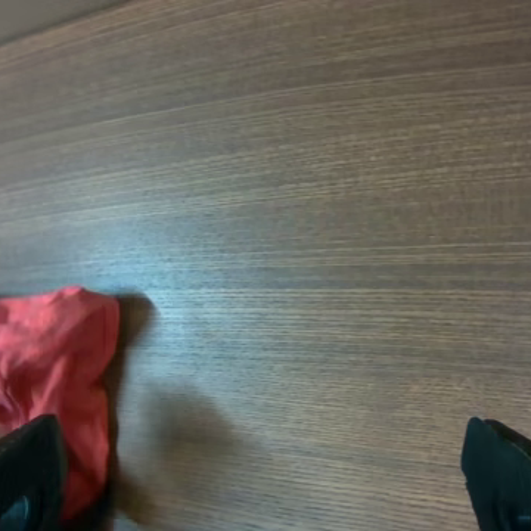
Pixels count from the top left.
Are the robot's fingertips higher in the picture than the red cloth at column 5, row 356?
no
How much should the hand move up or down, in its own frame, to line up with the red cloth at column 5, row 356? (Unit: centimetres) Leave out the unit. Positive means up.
-11
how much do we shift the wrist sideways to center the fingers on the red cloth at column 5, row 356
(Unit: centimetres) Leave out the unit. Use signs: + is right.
-17
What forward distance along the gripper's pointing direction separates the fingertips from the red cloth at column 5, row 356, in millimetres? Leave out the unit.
178
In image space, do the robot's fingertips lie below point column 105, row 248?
yes
